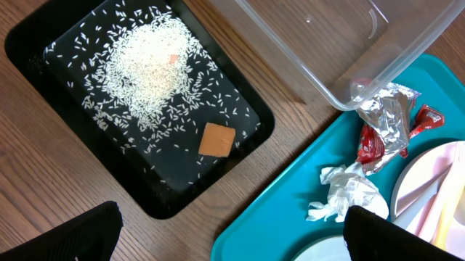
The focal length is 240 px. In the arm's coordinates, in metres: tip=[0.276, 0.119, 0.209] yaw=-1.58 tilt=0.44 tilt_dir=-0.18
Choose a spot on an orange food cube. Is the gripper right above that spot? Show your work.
Orange food cube: pixel (219, 134)
Going straight down, the gripper lands at: (219, 154)
Error right in the image ≈ -0.001 m
Error up in the image ≈ 0.024 m
Image right, in the arm's axes = (cos(yaw), sin(yaw)) = (cos(-1.58), sin(-1.58)) = (-0.009, -1.000)
Image up, in the arm's axes = (-sin(yaw), cos(yaw)) = (1.000, -0.009)
Move = error right * image right + error up * image up = -0.001 * (-0.009, -1.000) + 0.024 * (1.000, -0.009) = (0.024, 0.001) m
New position = tip + move = (0.276, 0.119) + (0.024, 0.001) = (0.300, 0.120) m
Distance to move = sqrt(0.024^2 + 0.001^2) = 0.024 m
Lined up (within 0.02 m)? 0.024 >= 0.02, so no
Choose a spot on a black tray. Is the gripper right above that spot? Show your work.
Black tray: pixel (52, 20)
Going straight down, the gripper lands at: (219, 154)
Error right in the image ≈ -0.194 m
Error up in the image ≈ 0.154 m
Image right, in the arm's axes = (cos(yaw), sin(yaw)) = (cos(-1.58), sin(-1.58)) = (-0.009, -1.000)
Image up, in the arm's axes = (-sin(yaw), cos(yaw)) = (1.000, -0.009)
Move = error right * image right + error up * image up = -0.194 * (-0.009, -1.000) + 0.154 * (1.000, -0.009) = (0.156, 0.193) m
New position = tip + move = (0.276, 0.119) + (0.156, 0.193) = (0.432, 0.312) m
Distance to move = sqrt(0.156^2 + 0.193^2) = 0.248 m
Lined up (within 0.02 m)? 0.248 >= 0.02, so no
